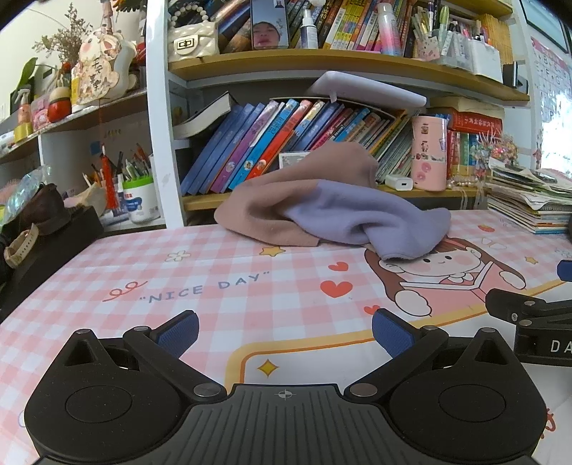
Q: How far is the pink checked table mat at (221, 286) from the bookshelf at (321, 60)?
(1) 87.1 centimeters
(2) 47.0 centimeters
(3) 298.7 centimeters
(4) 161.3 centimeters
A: 2
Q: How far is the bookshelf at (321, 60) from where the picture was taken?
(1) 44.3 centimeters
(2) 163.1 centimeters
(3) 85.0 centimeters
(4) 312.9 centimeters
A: 1
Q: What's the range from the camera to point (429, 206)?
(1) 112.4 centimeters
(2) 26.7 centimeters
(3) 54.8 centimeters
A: 3
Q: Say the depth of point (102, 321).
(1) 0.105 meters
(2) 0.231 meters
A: 2
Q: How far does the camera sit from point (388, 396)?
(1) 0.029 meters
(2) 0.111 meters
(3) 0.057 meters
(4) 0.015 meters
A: 3
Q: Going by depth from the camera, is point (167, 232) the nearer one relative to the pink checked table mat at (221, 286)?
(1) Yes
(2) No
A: 2
